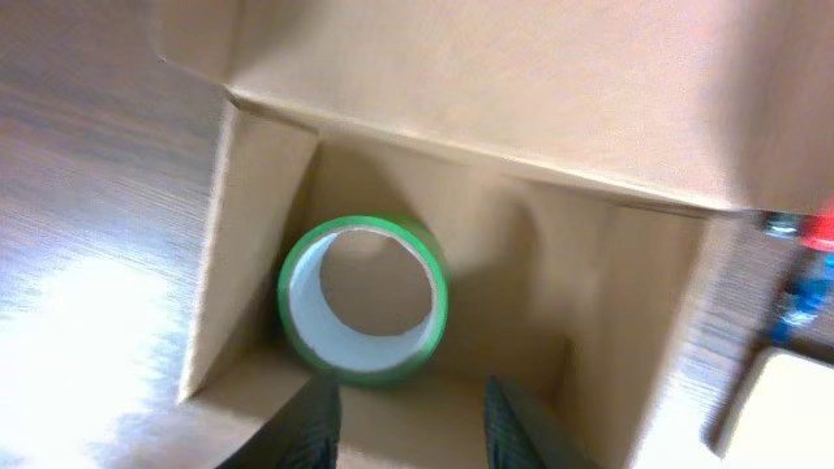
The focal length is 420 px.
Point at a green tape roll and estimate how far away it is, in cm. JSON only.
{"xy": [372, 358], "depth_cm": 24.2}
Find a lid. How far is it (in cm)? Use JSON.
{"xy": [606, 91], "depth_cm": 15.0}
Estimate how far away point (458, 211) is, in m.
0.261
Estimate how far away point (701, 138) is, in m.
0.148
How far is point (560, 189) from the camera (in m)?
0.252
